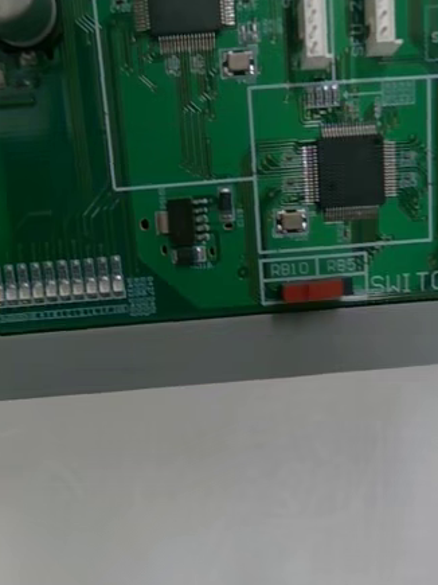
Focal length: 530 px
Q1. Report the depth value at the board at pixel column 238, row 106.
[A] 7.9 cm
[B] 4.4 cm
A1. A

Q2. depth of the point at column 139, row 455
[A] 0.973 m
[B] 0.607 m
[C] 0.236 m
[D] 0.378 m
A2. C

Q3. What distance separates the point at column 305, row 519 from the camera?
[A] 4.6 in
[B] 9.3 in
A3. B

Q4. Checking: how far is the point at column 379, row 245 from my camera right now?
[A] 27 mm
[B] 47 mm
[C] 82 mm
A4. C

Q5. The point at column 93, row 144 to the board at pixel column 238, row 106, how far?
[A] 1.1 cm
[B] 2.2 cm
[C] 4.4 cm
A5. B

